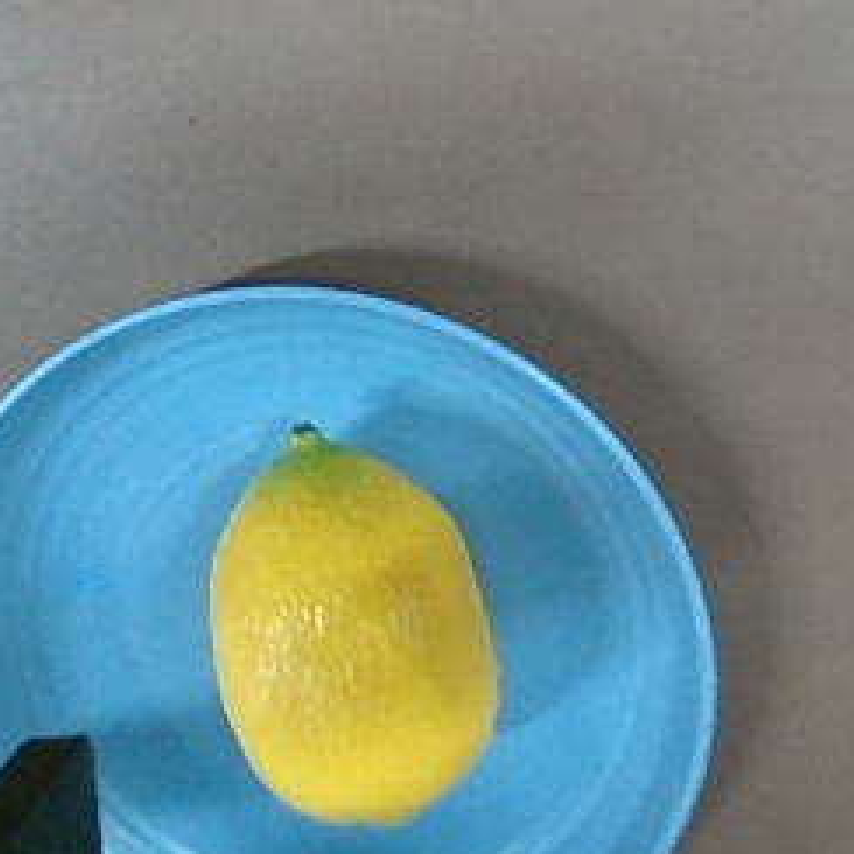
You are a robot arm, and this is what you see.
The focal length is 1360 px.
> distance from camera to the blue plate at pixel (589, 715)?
33.9 centimeters
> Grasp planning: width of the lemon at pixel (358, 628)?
6.0 centimeters
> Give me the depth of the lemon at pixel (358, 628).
28.0 centimeters
